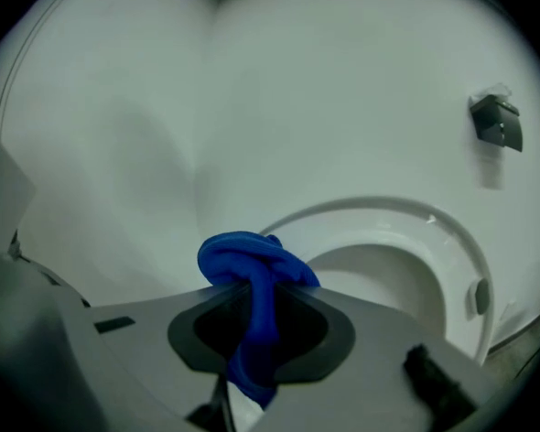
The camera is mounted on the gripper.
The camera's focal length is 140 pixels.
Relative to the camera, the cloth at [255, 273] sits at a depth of 10.1 centimeters.
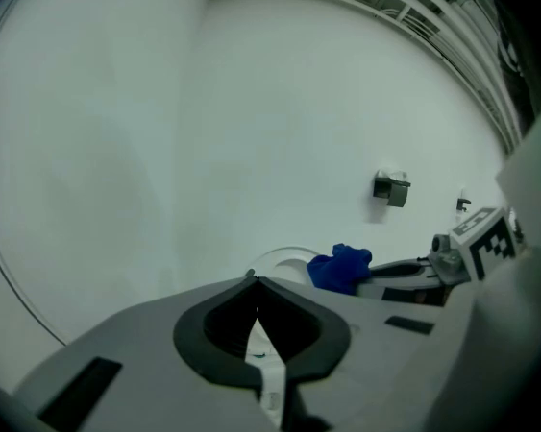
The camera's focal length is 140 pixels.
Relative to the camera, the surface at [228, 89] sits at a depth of 53.4 centimeters.
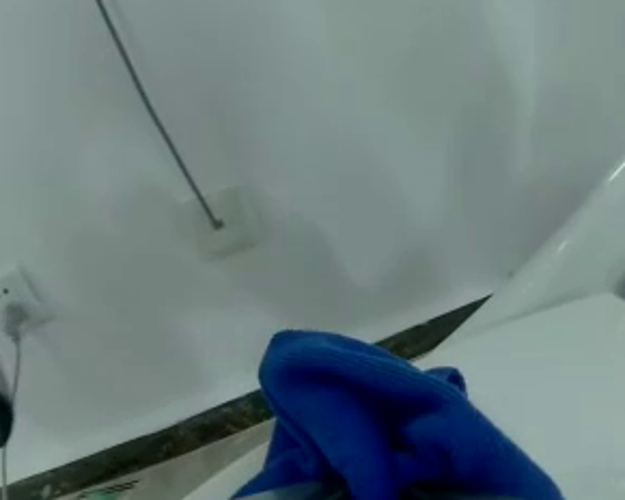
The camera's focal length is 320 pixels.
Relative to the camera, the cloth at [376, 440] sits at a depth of 8.9 centimeters.
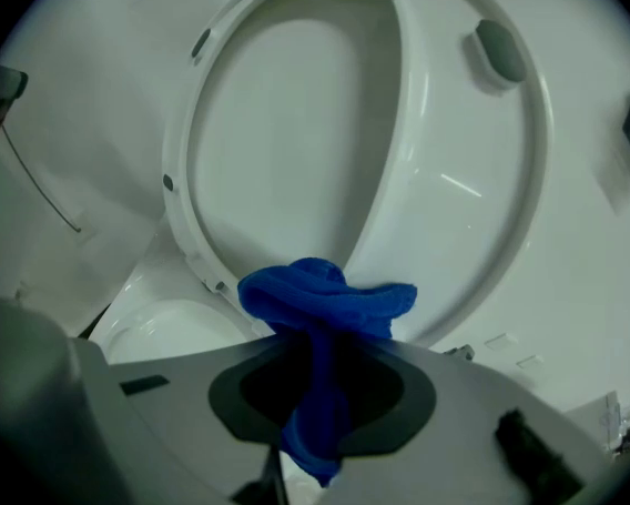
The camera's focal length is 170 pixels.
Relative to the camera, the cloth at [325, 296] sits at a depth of 9.5 centimeters.
